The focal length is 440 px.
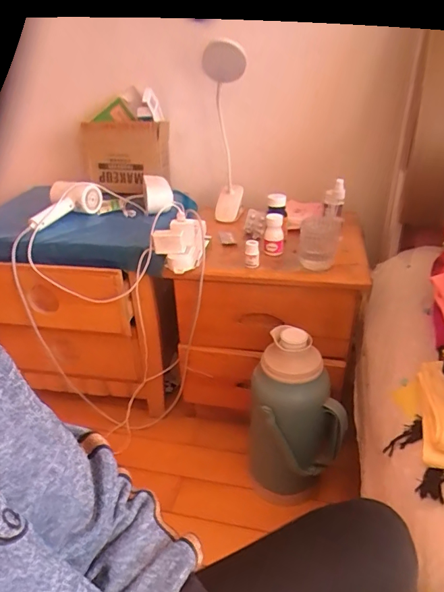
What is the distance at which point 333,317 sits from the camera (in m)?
0.881

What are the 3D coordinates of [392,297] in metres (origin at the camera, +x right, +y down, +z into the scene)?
(0.349, 0.003, 0.904)

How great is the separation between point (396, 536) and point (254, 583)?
142mm

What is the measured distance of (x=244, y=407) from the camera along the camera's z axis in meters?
1.046

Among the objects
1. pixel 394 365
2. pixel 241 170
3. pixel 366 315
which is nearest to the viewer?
pixel 394 365

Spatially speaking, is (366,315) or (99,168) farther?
(99,168)

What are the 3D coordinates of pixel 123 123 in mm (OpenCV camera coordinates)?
(-257, -451, 1153)

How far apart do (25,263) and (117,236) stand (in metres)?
0.195

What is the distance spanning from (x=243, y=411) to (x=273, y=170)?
0.683 metres

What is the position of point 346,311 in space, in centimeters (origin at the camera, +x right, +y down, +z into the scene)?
(24.7, 3.0, 87.6)

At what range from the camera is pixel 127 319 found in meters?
0.983

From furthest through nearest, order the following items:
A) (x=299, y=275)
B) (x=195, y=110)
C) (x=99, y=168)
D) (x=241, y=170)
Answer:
(x=241, y=170), (x=99, y=168), (x=195, y=110), (x=299, y=275)

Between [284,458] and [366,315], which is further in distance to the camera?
[366,315]

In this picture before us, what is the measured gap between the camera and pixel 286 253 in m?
0.995

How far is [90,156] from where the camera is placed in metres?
1.176

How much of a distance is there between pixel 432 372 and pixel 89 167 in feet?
3.197

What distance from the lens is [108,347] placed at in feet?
3.430

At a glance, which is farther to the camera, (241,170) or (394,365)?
(241,170)

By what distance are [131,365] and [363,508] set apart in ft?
2.360

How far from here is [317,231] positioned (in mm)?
859

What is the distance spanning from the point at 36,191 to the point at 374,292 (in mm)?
925

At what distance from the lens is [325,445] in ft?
2.840

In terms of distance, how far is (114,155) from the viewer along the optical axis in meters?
1.161
